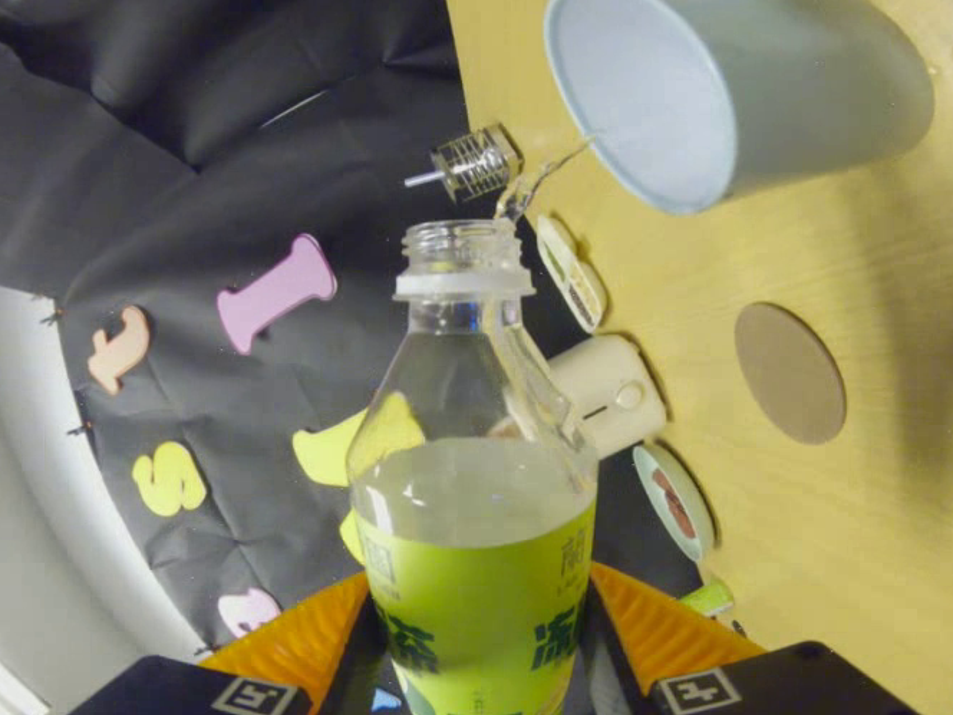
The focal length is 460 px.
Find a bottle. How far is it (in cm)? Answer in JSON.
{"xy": [474, 463], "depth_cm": 9.6}
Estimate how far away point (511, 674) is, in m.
0.102
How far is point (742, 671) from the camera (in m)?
0.061
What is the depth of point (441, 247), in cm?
10.3
